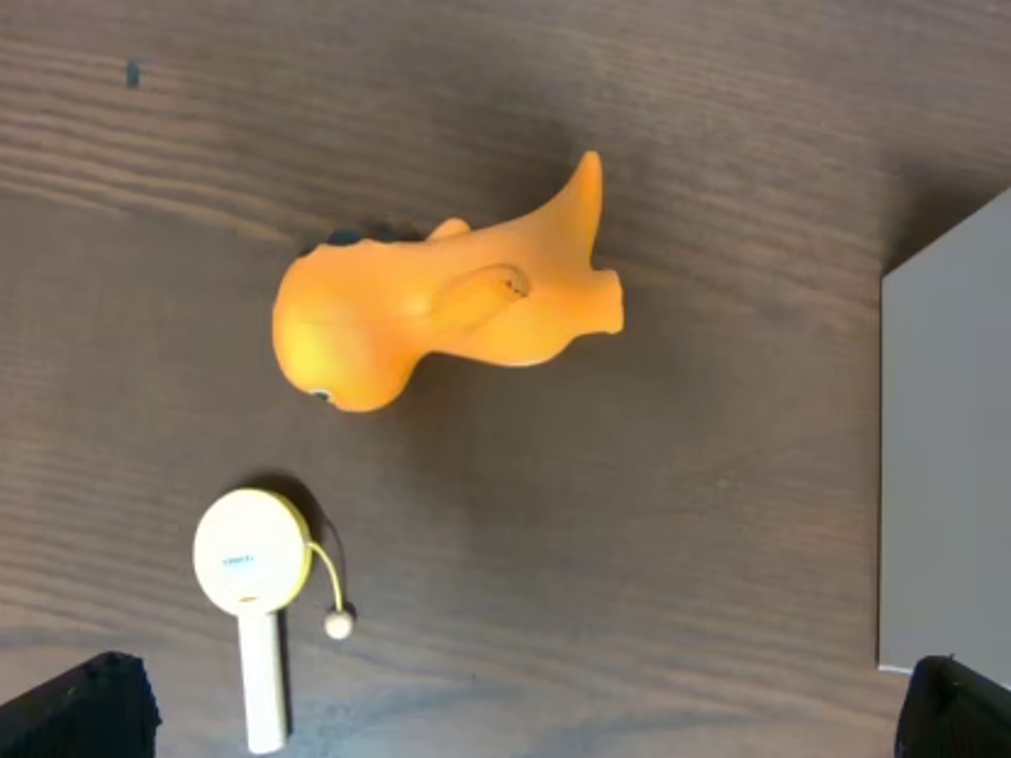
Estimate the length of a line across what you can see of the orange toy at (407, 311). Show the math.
Actual size ≈ 13.0 cm
Edges: (279, 357), (592, 247)
Size in pixels = √((592 − 279)² + (357 − 247)²) = 332 px
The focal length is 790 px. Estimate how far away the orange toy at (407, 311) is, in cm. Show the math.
Depth = focal length × actual size / size in pixels = 790 × 13.0 / 332 = 30.9 cm
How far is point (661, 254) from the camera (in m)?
0.380
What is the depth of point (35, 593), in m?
0.321
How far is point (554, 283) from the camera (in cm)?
30.6
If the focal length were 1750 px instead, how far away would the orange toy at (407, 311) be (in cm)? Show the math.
Depth = focal length × actual size / size in pixels = 1750 × 13.0 / 332 = 68.5 cm
